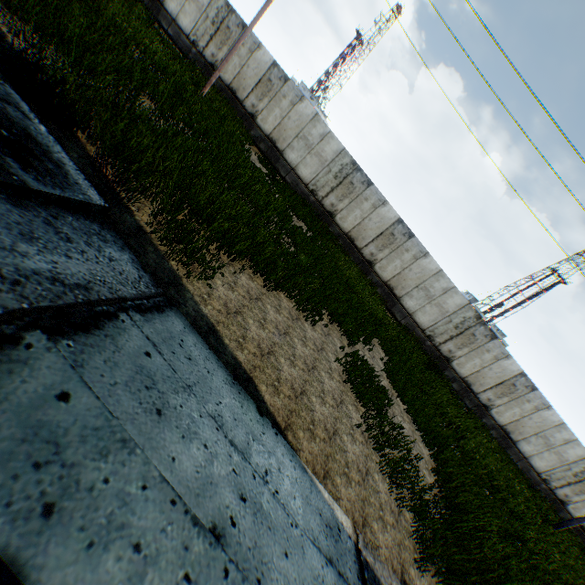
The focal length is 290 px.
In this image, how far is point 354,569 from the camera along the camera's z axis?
12.1 feet

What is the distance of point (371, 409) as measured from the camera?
7430mm

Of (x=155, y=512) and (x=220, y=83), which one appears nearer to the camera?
(x=155, y=512)

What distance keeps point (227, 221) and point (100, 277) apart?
3958mm

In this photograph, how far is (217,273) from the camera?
19.5 feet

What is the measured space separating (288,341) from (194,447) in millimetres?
3789

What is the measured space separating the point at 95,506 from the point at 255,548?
1.46 meters

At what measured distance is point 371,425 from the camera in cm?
704

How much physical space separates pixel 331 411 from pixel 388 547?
2278mm

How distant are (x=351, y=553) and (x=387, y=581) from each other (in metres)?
0.93

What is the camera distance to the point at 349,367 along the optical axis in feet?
25.2

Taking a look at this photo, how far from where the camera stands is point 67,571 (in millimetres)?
1633

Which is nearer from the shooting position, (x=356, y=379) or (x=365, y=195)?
(x=356, y=379)

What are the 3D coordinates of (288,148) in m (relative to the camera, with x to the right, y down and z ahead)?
(-0.24, -8.35, 16.97)

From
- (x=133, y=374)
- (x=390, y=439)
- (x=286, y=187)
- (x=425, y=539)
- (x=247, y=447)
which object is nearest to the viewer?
(x=133, y=374)

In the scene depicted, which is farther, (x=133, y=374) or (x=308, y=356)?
(x=308, y=356)

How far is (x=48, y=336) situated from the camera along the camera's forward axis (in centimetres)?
228

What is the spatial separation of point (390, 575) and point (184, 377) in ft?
14.5

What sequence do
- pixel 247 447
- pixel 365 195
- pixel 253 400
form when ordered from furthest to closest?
pixel 365 195 > pixel 253 400 > pixel 247 447

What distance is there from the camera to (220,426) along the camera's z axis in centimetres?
337

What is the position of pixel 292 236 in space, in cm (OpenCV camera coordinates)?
(2, -215, 1119)

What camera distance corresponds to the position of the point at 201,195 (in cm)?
677

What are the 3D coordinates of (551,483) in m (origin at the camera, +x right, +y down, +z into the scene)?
(15.41, 11.33, 17.39)
